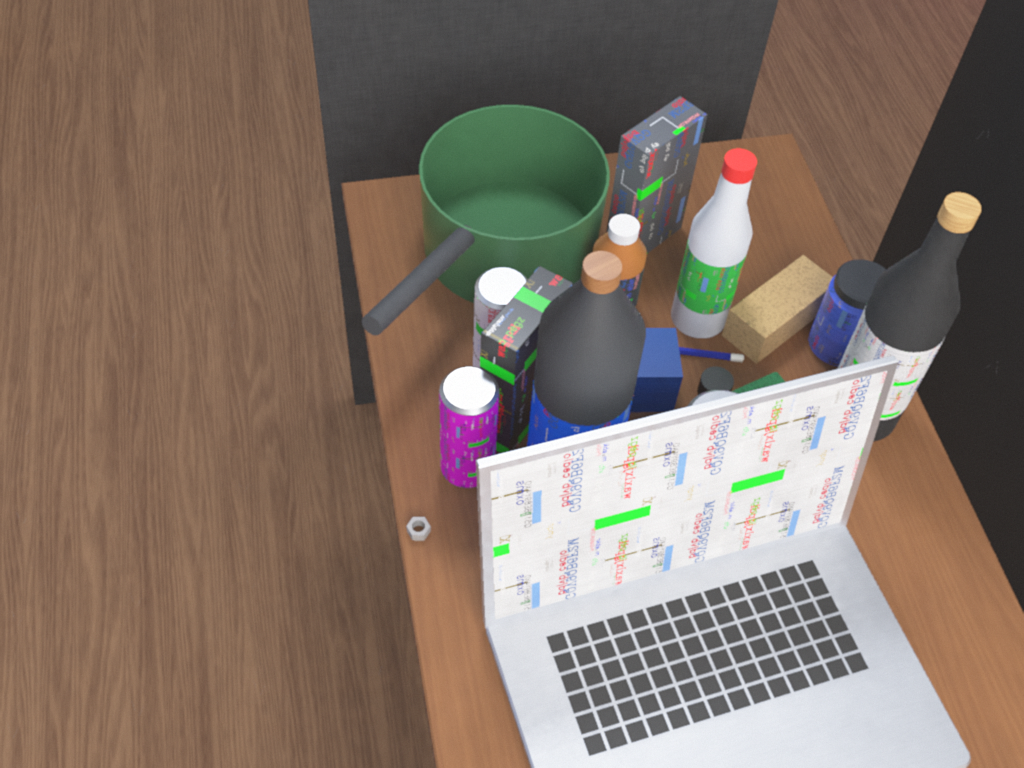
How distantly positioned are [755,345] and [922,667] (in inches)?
14.27

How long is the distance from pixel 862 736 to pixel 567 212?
0.65 meters

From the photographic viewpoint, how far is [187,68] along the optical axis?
247.6 cm

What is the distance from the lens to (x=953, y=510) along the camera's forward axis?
115.7cm

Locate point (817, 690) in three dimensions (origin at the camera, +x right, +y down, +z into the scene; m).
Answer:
(0.266, 0.267, 1.031)

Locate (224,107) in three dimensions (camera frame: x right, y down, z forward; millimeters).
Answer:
(-585, -563, 2412)

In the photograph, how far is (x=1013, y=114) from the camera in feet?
4.40

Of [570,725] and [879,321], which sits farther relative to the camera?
[879,321]

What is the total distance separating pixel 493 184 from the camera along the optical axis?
1383mm

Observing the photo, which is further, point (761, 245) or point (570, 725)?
point (761, 245)

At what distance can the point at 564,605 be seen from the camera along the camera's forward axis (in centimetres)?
106.7

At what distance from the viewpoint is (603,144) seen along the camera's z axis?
1.62 meters

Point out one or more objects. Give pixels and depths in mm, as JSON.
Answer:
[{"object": "cap", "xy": [715, 380], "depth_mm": 1207}, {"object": "pot", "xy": [503, 196], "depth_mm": 1373}]

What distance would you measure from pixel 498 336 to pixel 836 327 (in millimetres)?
381

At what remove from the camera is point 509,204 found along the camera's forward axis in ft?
4.48

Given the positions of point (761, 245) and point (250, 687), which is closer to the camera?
point (761, 245)

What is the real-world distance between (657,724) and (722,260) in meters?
0.45

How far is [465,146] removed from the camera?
4.340 ft
